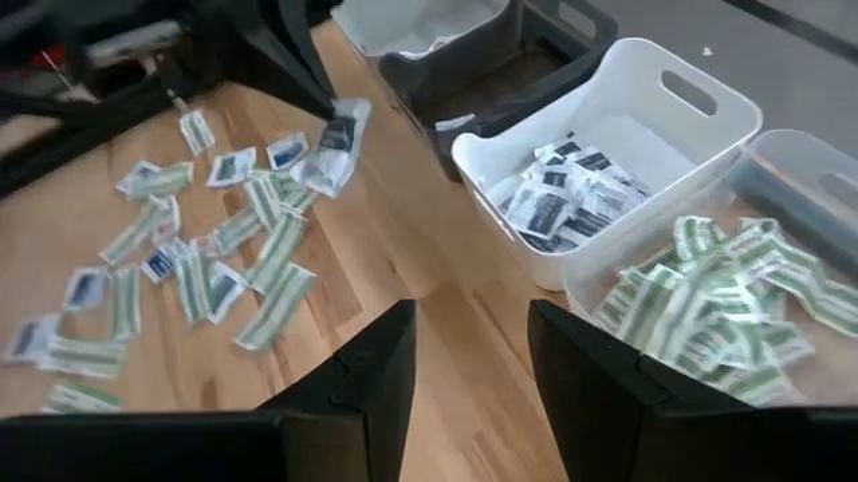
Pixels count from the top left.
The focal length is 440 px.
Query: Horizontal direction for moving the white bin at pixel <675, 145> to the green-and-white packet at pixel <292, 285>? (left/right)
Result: left
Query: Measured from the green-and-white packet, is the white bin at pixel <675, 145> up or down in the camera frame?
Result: up
